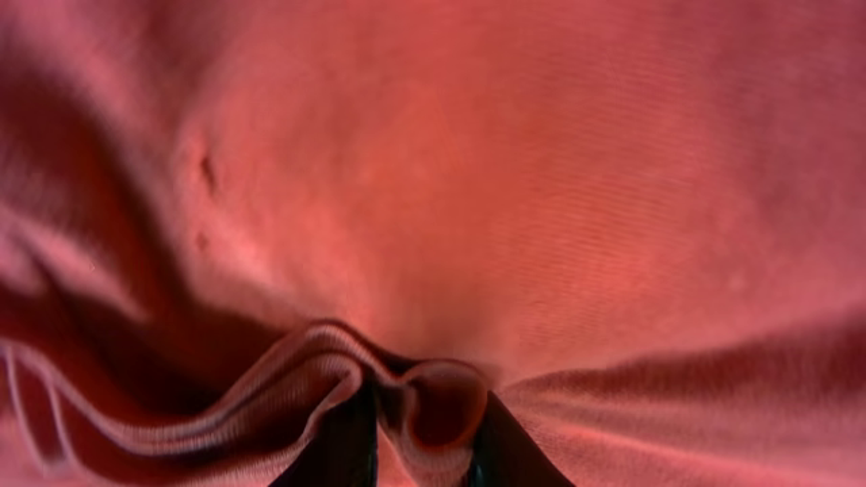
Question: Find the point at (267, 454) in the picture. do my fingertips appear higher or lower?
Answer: higher

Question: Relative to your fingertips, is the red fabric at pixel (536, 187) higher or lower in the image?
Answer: higher

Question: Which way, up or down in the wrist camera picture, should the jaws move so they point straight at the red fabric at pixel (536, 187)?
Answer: up

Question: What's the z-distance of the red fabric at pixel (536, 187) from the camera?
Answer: 3 inches

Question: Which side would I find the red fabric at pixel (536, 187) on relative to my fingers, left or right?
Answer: right

